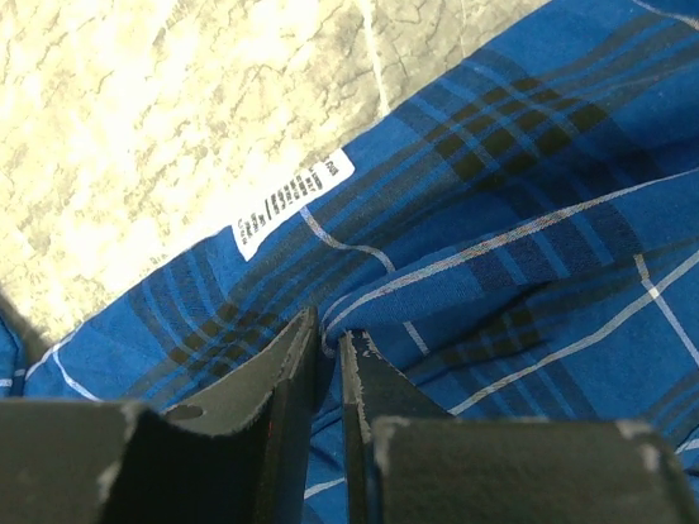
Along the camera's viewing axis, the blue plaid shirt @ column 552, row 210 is 6.3 in out.
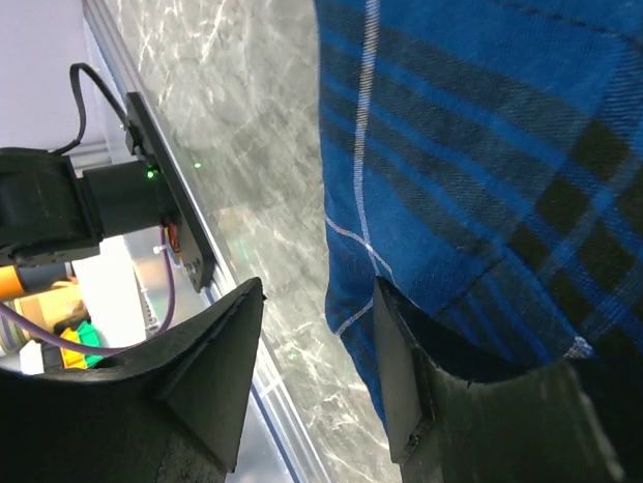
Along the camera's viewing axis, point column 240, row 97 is 8.4 in out.
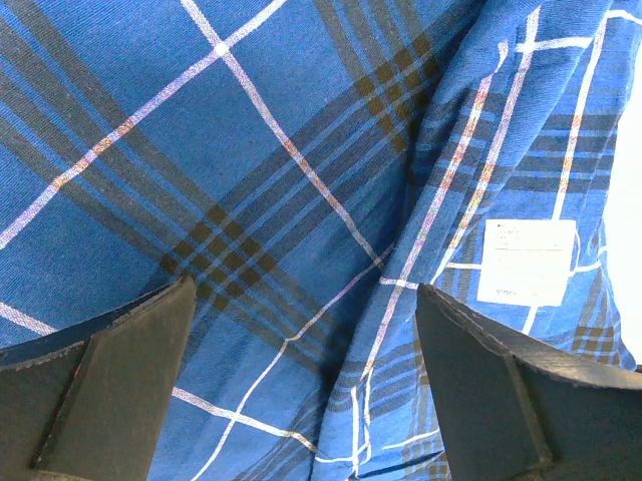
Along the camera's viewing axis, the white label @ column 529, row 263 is 8.2 in out.
